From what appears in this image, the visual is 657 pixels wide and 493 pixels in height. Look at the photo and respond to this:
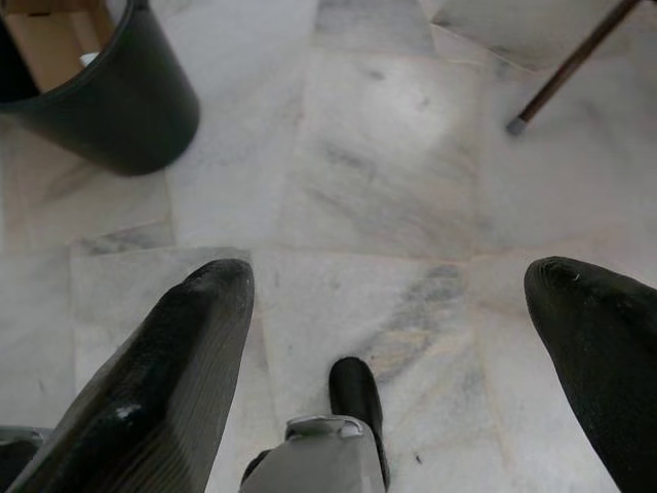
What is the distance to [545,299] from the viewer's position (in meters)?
0.091

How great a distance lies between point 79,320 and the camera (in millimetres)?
718

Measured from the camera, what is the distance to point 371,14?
2.628 feet

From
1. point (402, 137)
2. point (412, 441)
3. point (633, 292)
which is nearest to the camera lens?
point (633, 292)

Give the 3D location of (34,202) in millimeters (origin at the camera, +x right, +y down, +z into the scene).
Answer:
(-565, -65, 805)

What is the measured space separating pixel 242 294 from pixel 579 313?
0.068 metres

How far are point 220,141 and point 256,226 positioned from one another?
183 millimetres

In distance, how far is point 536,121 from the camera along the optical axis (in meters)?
0.737

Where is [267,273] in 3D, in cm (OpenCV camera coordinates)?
(-9.8, 6.1, 69.4)

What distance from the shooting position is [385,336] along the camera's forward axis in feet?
2.140

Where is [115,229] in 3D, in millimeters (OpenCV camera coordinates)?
(-385, -13, 759)

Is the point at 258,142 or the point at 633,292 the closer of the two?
the point at 633,292

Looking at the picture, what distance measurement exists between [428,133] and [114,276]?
0.610 meters

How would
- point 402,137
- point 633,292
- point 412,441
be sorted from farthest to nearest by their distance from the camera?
point 402,137 → point 412,441 → point 633,292

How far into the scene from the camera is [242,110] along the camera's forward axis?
780mm

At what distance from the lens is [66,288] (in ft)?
2.423

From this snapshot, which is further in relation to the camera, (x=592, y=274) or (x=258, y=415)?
(x=258, y=415)

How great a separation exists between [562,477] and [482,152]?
0.514 metres

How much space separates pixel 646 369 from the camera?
62 millimetres

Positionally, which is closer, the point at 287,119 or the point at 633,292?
the point at 633,292

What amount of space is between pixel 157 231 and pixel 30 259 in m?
0.250

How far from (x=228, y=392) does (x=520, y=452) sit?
665 millimetres

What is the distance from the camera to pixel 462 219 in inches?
27.35
